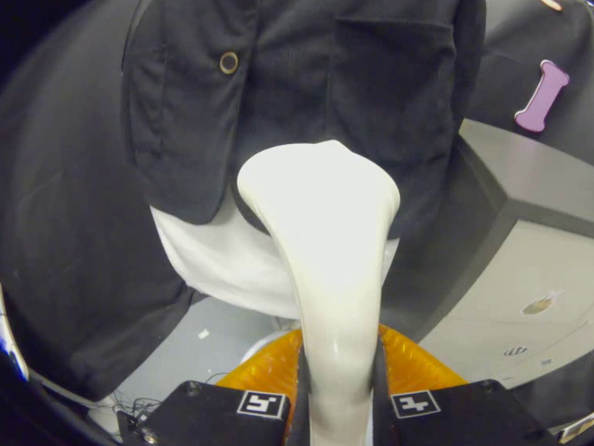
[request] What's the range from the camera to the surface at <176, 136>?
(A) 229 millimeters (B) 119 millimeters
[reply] (A)
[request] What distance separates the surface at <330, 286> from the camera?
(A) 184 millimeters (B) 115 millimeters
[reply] (B)
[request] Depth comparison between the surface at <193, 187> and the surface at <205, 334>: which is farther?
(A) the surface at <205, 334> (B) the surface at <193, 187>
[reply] (A)
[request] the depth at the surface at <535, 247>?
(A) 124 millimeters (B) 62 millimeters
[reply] (A)
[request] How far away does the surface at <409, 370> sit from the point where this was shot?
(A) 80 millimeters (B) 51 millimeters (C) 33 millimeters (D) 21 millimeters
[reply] (A)
